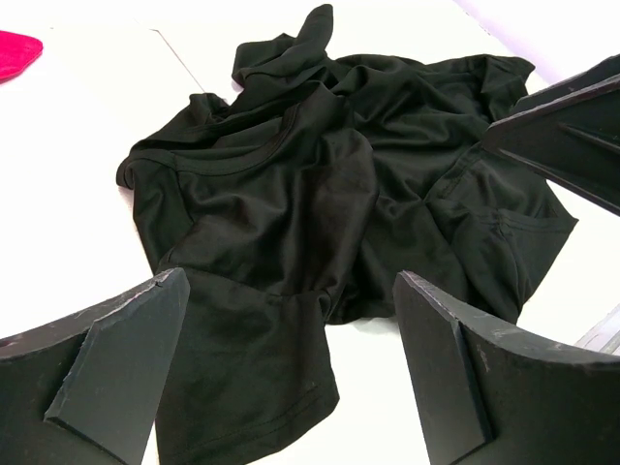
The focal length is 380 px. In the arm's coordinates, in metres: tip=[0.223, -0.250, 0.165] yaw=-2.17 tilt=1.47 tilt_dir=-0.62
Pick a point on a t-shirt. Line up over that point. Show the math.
T-shirt: at (345, 174)
Going straight down, the gripper lands at: (245, 367)
Gap right in the picture ≈ 0.069 m
Gap up in the picture ≈ 0.162 m
Picture right, in the arm's axes = (cos(yaw), sin(yaw)) = (cos(-2.17), sin(-2.17)) = (-0.564, -0.826)
Picture up, in the arm's axes = (-sin(yaw), cos(yaw)) = (0.826, -0.564)
Move = gap right · picture right + gap up · picture up = 0.069 · (-0.564, -0.826) + 0.162 · (0.826, -0.564) = (0.095, -0.148) m
Target = tip + move = (0.223, -0.250) + (0.095, -0.148) = (0.318, -0.398) m
Distance to move = √(0.095² + (-0.148)²) = 0.176 m
Lined up already (within 0.02 m)? 0.176 ≥ 0.02, so no
